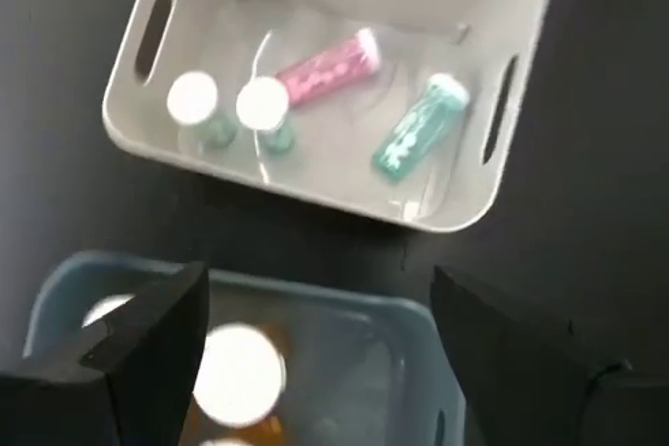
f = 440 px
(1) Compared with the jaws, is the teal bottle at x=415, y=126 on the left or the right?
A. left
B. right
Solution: B. right
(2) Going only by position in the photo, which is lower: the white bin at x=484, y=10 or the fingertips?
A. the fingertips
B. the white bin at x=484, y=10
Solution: A. the fingertips
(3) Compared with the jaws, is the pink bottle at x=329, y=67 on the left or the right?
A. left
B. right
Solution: B. right
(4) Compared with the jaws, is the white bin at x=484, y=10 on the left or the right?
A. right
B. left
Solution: A. right
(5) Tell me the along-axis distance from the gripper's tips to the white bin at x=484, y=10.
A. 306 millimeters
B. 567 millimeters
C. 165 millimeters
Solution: C. 165 millimeters
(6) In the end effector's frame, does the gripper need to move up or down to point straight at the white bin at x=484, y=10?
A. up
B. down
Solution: A. up
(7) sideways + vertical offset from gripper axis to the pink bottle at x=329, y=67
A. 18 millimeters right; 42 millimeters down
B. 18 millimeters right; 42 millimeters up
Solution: B. 18 millimeters right; 42 millimeters up
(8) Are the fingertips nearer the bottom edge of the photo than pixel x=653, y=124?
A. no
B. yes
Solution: B. yes
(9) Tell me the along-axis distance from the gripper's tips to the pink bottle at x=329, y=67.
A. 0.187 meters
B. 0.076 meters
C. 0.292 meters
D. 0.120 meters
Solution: A. 0.187 meters
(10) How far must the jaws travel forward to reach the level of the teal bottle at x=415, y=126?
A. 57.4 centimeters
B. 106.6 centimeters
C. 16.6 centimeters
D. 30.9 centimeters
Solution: C. 16.6 centimeters
